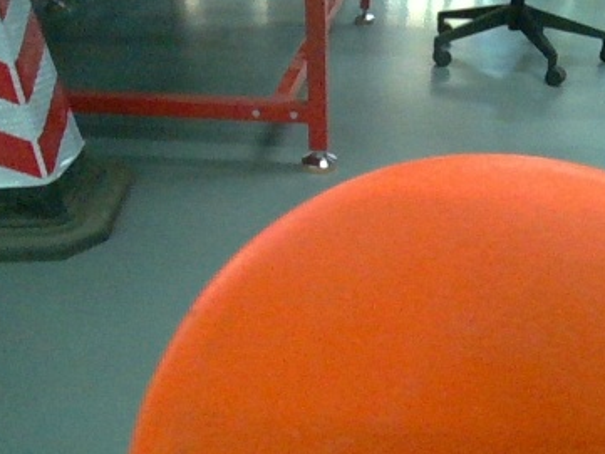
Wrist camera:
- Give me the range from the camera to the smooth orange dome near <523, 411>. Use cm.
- 6.4 centimeters or so.
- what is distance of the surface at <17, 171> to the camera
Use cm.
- It's 122.6 centimeters away.
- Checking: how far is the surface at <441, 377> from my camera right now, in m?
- About 0.068 meters.
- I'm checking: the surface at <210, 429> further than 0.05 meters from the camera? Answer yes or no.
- Yes
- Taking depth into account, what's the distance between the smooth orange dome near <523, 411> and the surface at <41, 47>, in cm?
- My estimate is 133.8 centimeters.
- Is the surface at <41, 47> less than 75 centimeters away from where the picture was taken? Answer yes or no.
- No
